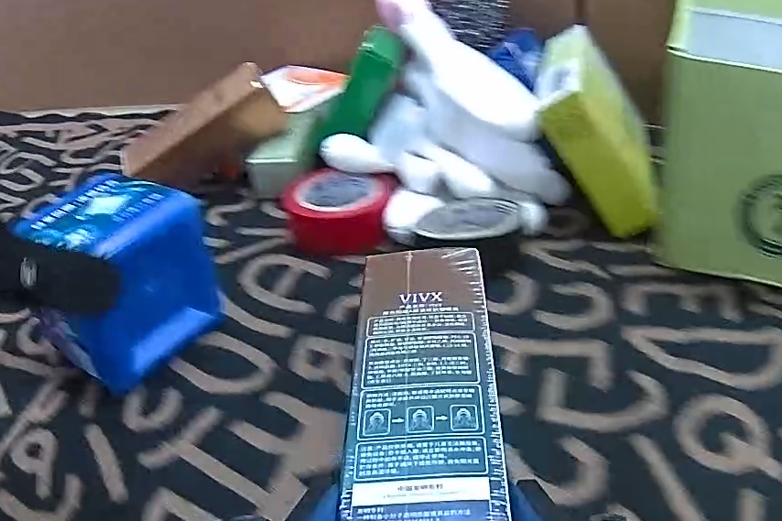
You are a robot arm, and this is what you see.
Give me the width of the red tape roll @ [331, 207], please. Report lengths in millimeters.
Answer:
Something like 41 millimeters.
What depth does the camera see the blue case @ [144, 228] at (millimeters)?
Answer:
It's roughly 199 millimeters from the lens.
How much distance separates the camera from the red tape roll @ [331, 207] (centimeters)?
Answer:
27.3 centimeters, roughly.
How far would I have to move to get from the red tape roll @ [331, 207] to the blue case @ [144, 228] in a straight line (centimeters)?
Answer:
They're about 9.1 centimeters apart.
